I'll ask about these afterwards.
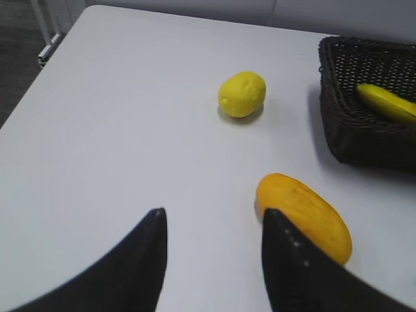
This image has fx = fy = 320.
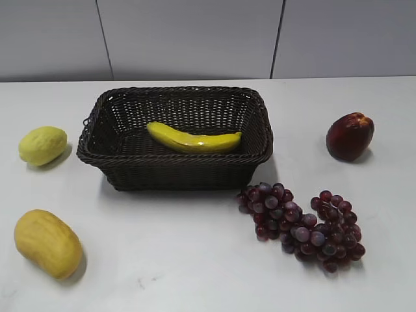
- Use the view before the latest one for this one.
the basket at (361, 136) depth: 378 millimetres
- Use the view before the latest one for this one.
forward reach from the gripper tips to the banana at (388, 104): 355 millimetres
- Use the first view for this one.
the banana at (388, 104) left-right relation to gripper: Right
